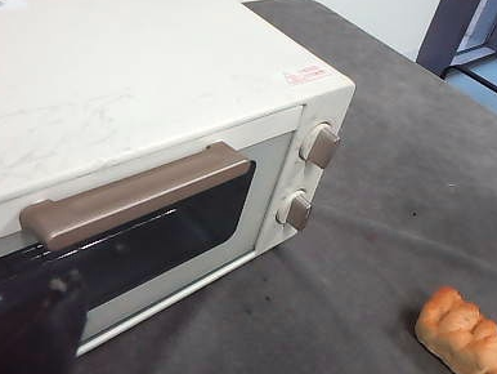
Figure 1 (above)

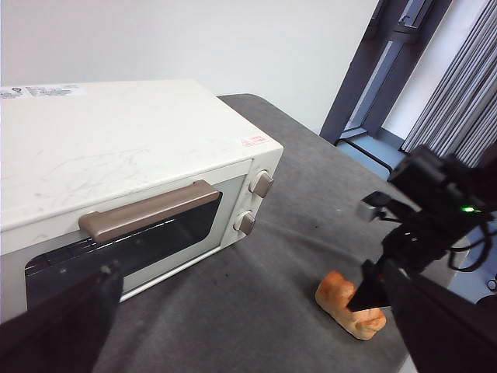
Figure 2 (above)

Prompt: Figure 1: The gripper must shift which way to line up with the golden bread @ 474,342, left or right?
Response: right

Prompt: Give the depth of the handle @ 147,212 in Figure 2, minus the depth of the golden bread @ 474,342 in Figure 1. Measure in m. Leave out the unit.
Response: -0.199

